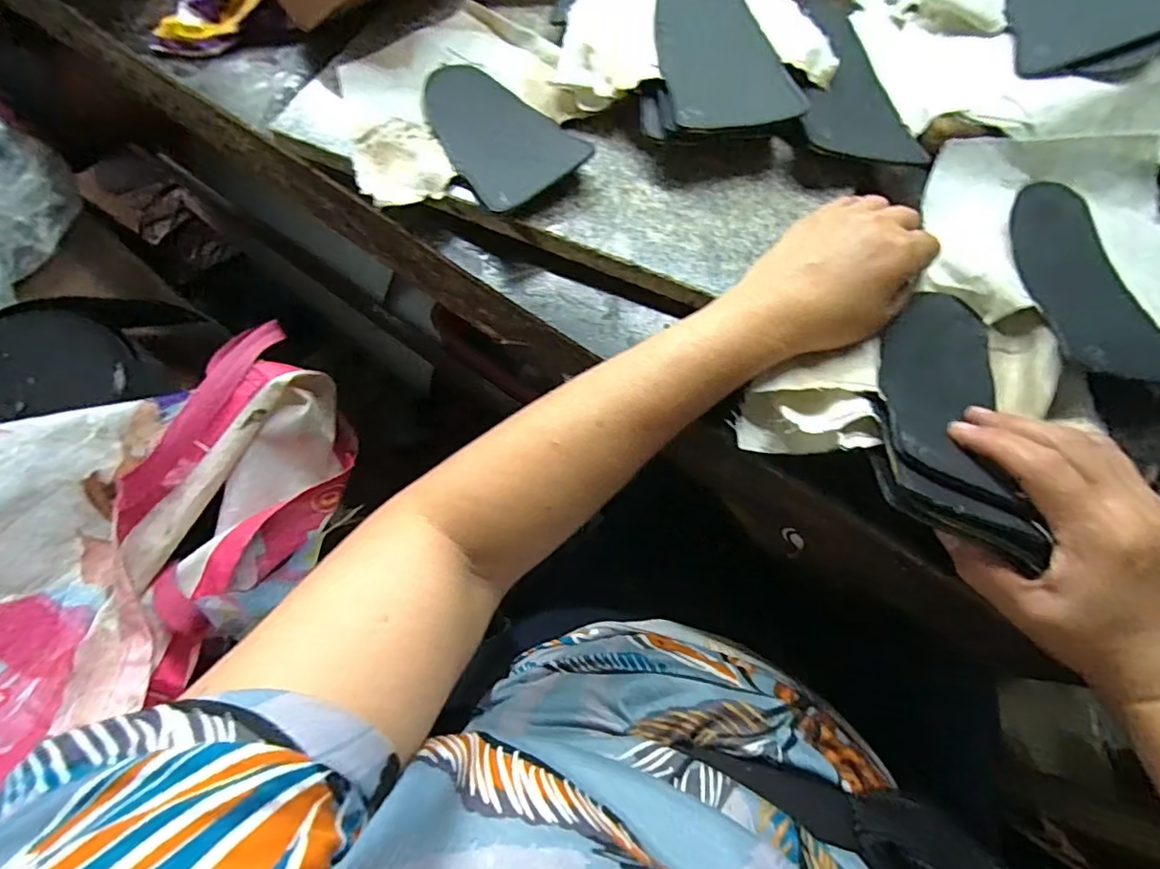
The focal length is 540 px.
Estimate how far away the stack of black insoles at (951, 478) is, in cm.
29.7
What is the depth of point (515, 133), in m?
0.382
